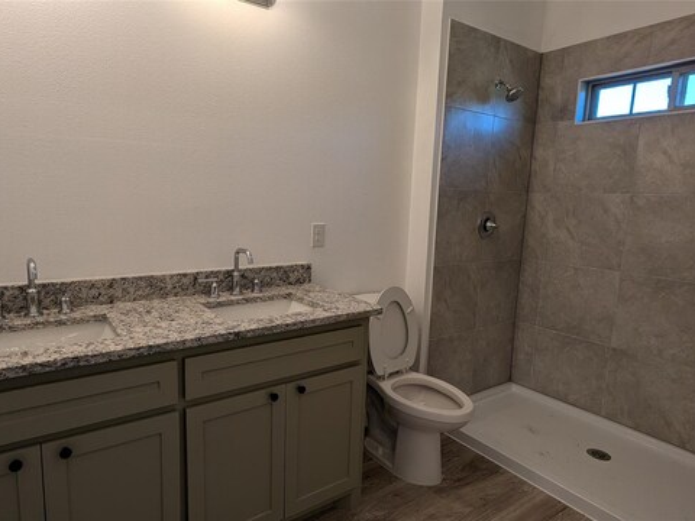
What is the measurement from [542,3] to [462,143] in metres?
1.16

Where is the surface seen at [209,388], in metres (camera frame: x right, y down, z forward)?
(-0.45, 0.42, 1.37)

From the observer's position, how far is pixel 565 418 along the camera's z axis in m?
2.84

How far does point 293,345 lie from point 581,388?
2.16 m

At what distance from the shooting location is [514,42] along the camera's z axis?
2701 millimetres

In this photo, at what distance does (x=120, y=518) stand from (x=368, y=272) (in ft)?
5.25

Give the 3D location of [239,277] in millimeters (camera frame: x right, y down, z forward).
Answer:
(-489, 75, 1901)

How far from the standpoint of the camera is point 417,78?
2.45m

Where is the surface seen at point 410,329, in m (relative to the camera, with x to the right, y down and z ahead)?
(0.33, 0.37, 2.36)

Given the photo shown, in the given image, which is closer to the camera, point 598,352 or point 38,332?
point 38,332

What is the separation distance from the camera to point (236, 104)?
1.84m

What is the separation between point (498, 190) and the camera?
2.79 m

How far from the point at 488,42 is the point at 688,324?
186cm

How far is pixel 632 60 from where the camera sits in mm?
2546

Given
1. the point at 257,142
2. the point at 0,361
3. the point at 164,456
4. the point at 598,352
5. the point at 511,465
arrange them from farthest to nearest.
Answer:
the point at 598,352 → the point at 511,465 → the point at 257,142 → the point at 164,456 → the point at 0,361

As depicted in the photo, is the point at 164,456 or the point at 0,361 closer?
the point at 0,361

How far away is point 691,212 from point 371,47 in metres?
1.85

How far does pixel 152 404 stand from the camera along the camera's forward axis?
49.7 inches

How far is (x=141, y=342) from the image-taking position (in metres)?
1.21

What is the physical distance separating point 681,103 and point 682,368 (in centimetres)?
140

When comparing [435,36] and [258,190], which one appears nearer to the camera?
[258,190]

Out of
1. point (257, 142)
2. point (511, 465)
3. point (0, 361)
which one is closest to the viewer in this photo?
point (0, 361)

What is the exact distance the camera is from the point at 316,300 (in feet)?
6.16
